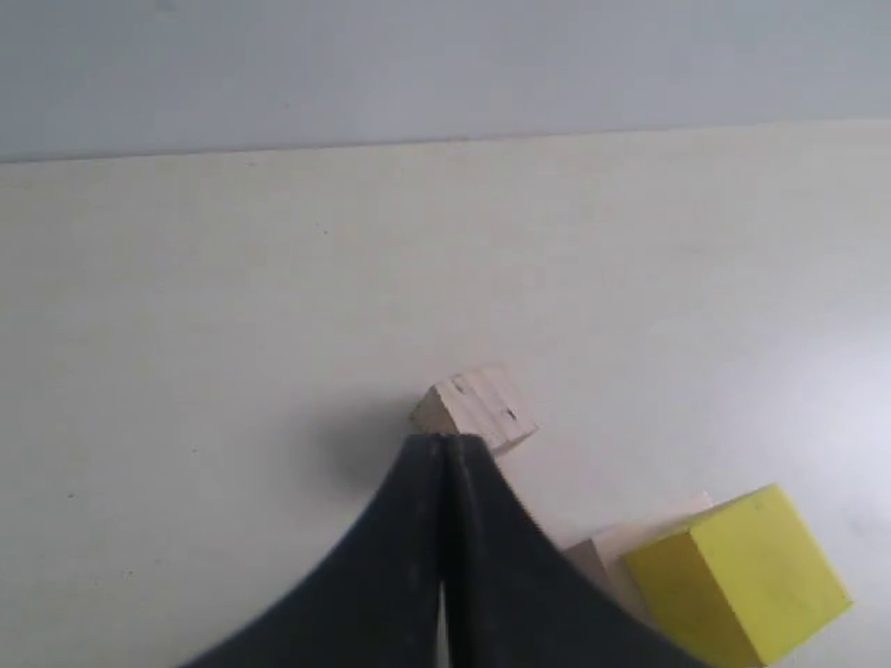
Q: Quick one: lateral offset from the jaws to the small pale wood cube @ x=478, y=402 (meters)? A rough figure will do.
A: right 0.02 meters
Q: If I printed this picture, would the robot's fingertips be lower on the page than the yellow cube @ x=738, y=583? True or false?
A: false
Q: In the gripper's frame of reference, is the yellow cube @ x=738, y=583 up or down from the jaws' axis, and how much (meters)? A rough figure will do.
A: down 0.15 meters
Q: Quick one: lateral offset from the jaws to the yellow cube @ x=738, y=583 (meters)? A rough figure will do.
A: right 0.13 meters
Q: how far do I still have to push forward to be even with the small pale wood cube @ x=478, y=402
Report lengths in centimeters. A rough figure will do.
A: 26 centimeters
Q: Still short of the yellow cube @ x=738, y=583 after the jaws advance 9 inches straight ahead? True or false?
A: false
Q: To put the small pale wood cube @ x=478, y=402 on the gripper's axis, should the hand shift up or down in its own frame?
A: down
